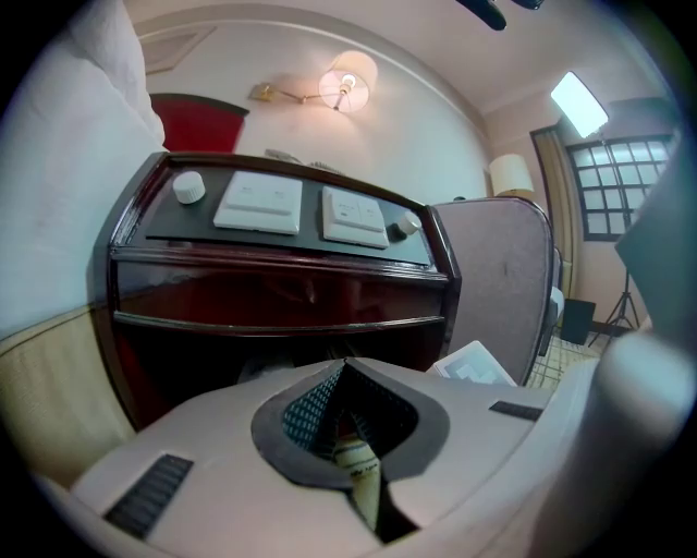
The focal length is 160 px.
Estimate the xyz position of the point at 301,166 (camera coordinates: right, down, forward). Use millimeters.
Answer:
(-61, -154, 204)

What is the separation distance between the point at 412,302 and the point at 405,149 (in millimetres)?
1056

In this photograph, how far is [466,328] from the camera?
0.499 metres

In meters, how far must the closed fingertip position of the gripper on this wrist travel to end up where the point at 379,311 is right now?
0.095

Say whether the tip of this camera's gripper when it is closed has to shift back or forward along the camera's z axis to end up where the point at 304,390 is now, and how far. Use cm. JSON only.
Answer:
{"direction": "back", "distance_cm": 4.4}

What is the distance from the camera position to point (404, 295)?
0.211 meters

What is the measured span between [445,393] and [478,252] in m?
0.612

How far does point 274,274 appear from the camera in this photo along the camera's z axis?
0.149 meters

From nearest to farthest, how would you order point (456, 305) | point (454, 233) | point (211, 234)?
point (211, 234) → point (456, 305) → point (454, 233)

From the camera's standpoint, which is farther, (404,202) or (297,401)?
(404,202)

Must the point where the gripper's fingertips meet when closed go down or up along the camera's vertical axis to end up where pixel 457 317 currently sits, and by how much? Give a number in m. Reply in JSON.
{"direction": "down", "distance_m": 0.107}

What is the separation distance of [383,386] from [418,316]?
0.601 feet

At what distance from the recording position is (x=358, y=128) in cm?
70.6

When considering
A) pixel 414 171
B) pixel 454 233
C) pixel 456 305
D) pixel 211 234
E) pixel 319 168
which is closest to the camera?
pixel 211 234

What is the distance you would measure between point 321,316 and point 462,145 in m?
1.949

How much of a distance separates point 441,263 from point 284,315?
25.1 centimetres

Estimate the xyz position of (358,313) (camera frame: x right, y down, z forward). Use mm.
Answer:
(17, 44, 187)

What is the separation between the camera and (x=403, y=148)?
826 mm

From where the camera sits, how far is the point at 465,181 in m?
1.115

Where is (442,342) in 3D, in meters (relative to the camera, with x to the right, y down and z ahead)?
(0.168, 0.115, 0.245)

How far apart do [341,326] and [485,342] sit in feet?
1.810

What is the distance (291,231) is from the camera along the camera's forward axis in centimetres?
16.4

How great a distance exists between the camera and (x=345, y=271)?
0.569ft

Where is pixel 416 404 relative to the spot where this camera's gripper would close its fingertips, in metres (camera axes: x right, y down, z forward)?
(0.020, -0.003, -0.059)

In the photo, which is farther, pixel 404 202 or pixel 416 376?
pixel 404 202

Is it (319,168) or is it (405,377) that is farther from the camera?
(319,168)

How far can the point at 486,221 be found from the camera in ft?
1.459
